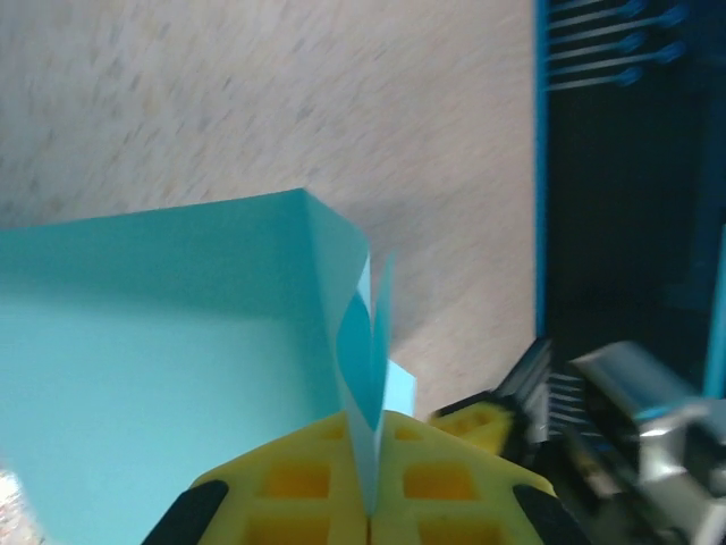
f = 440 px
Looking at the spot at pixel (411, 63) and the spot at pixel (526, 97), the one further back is the spot at pixel (526, 97).
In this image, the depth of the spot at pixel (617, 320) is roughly 62.2 cm.
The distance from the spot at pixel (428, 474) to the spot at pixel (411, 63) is 31.5 cm.
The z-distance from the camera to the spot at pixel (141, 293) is 17.9 cm.
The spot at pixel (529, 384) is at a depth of 62.9 cm.
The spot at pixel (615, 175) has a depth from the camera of 57.0 cm.
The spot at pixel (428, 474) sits 7.1 cm from the camera.
